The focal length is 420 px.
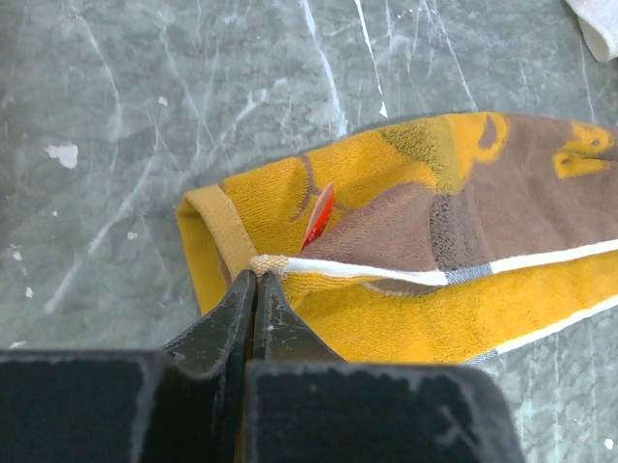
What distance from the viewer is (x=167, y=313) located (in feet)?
0.600

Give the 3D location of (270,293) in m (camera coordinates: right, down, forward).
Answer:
(-0.011, 0.018, 0.117)

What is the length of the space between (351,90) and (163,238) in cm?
14.4

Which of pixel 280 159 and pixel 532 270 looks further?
pixel 532 270

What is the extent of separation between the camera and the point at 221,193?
0.190 m

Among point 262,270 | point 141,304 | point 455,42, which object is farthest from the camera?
point 455,42

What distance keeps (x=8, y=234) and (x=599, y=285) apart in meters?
0.357

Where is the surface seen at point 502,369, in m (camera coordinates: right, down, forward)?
(0.116, 0.083, 0.258)

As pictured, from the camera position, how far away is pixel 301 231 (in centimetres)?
21.4

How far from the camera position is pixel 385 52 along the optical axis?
0.900 ft

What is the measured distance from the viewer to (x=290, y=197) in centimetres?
21.5

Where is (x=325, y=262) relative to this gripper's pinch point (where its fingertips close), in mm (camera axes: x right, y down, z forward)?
(24, -6, 14)

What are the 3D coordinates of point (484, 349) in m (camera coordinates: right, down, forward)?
(0.102, 0.070, 0.252)

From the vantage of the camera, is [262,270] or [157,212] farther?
[157,212]

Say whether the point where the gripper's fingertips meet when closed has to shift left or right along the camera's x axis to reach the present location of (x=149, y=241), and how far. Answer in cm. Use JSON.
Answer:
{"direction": "left", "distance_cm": 5.6}

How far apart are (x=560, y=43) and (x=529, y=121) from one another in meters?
0.117

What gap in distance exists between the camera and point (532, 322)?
0.892 ft

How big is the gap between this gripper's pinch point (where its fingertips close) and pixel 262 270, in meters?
0.006

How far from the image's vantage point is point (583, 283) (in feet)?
0.975

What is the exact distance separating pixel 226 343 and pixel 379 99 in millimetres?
217

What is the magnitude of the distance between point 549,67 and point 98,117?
340 millimetres

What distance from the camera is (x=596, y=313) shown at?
305 mm

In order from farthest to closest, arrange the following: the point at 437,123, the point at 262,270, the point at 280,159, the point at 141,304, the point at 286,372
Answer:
the point at 437,123
the point at 280,159
the point at 141,304
the point at 262,270
the point at 286,372

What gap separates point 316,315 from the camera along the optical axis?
8.29 inches

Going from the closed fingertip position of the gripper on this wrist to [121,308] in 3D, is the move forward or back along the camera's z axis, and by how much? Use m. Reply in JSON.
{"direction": "forward", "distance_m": 0.027}

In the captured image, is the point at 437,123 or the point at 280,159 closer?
the point at 280,159

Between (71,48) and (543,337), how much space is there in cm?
31.8
